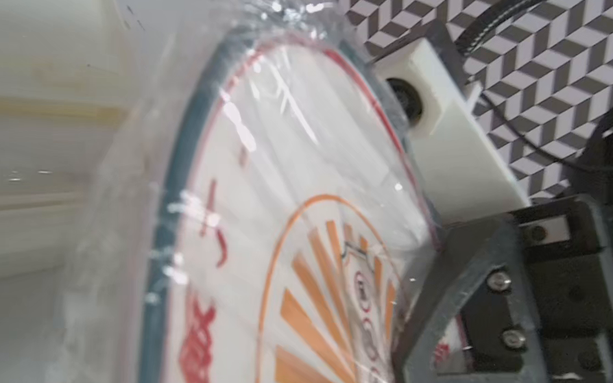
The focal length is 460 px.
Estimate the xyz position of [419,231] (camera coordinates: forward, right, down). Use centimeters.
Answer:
(17.5, 3.8, 1.4)

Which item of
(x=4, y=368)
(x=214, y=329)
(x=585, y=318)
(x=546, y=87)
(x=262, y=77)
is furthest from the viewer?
(x=546, y=87)

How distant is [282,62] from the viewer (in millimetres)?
115

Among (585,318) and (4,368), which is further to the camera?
(4,368)

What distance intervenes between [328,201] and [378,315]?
0.119 ft

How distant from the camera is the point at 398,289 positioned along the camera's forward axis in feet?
0.51

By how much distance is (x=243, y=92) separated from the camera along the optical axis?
9.5cm

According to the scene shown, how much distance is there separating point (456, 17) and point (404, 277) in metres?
0.57

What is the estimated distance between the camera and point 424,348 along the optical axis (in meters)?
0.15

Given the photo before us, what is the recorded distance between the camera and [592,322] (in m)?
0.18

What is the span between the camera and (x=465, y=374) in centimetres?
16.2

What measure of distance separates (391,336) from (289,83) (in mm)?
78

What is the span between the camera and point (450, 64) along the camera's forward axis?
0.637ft

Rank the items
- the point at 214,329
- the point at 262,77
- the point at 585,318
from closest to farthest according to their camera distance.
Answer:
the point at 214,329 < the point at 262,77 < the point at 585,318

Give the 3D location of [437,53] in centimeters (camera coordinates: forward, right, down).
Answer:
(19.1, 4.7, -4.9)

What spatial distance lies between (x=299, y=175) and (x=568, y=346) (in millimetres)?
126

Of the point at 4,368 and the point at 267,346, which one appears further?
the point at 4,368

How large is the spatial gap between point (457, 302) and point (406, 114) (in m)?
0.07

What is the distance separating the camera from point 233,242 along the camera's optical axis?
84 millimetres

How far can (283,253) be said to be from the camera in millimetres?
103

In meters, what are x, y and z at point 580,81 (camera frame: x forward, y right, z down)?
(0.627, 0.315, -0.121)
